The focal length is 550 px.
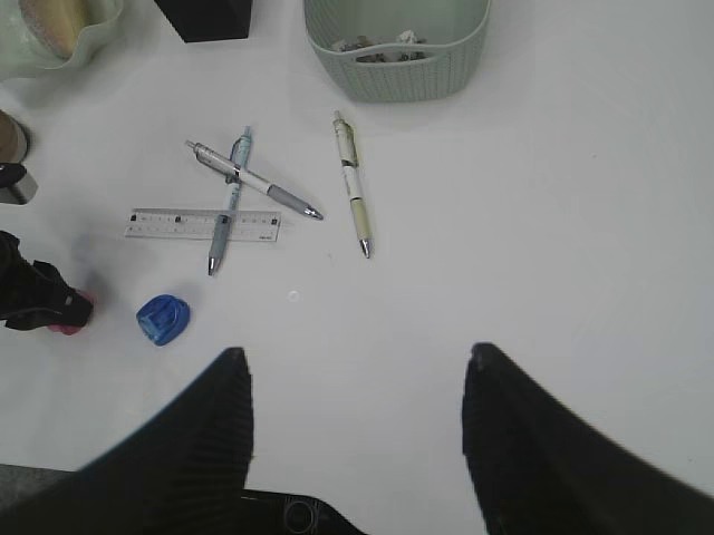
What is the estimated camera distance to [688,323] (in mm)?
413

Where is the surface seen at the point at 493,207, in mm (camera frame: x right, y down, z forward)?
(115, -33, 468)

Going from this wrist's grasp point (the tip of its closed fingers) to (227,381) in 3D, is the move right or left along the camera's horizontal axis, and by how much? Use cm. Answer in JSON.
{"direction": "left", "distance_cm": 2.3}

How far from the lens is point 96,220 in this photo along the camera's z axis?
1.778 ft

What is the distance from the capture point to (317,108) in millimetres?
533

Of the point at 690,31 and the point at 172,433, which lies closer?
the point at 172,433

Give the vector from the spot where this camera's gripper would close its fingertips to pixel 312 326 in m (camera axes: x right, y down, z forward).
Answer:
(-0.039, 0.043, 0.346)

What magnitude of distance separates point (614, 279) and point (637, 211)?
61mm

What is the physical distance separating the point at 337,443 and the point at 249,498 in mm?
82

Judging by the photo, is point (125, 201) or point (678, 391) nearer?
point (678, 391)

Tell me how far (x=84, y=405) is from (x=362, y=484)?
0.839 ft

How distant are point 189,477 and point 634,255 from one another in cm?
42.9

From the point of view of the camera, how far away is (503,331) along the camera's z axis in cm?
43.6

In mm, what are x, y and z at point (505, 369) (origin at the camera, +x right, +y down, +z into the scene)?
(28, 23, 104)

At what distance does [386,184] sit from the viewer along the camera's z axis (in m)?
0.494

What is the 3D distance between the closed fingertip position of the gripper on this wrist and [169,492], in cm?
5.5

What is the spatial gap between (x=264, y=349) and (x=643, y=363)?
297mm

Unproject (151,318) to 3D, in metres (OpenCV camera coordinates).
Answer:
(-0.181, 0.063, 0.479)

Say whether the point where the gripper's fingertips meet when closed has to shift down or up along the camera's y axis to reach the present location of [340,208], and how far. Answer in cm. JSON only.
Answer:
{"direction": "up", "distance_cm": 5.9}

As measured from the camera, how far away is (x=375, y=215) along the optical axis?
487 millimetres

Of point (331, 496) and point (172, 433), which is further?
point (331, 496)

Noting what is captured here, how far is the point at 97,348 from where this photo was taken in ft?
1.640

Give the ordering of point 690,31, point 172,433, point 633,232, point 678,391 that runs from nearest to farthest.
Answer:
point 172,433
point 678,391
point 633,232
point 690,31

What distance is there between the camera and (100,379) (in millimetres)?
490

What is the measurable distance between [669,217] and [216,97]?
0.429 m

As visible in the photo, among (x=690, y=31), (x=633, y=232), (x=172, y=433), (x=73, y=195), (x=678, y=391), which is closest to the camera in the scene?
(x=172, y=433)

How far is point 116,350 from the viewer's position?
496 mm
